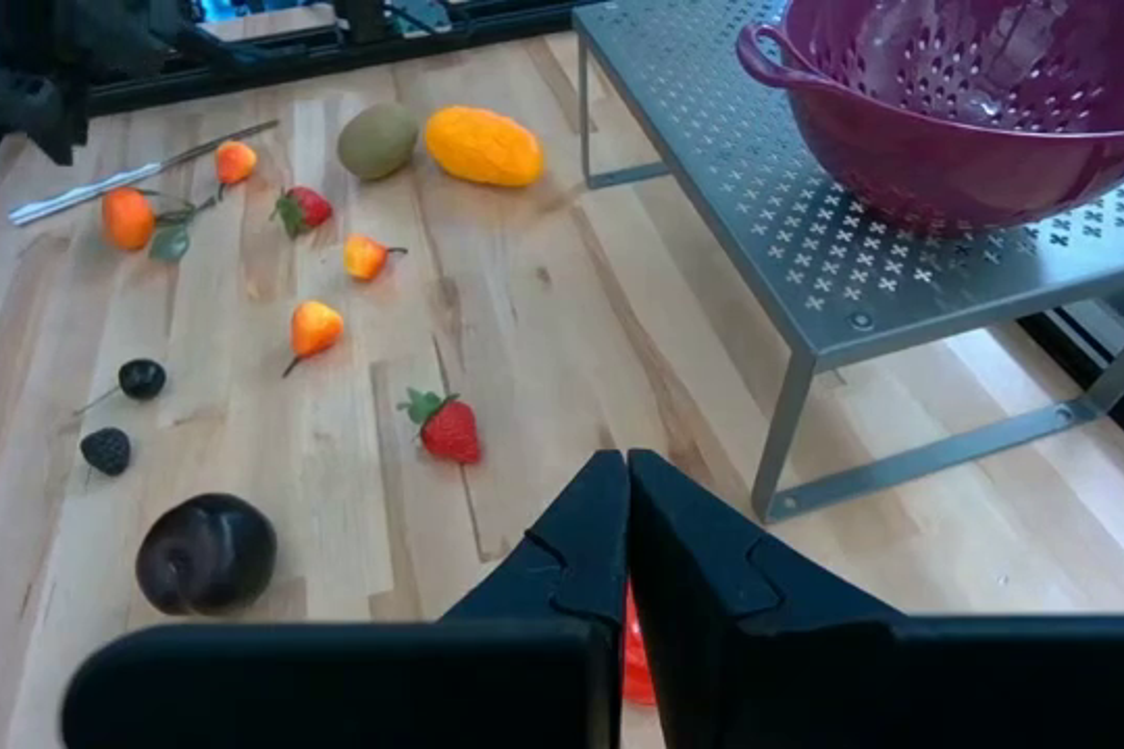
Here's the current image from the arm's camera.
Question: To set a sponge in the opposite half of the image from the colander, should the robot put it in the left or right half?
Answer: left

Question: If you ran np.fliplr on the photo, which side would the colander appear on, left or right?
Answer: left

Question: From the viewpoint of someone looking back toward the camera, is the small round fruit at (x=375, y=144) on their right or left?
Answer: right

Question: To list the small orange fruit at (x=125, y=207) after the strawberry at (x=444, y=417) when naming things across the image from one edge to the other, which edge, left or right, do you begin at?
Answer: right

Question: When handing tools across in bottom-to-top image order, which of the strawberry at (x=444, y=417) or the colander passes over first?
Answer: the strawberry

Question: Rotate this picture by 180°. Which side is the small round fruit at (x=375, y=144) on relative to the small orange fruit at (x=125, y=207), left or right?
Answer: left

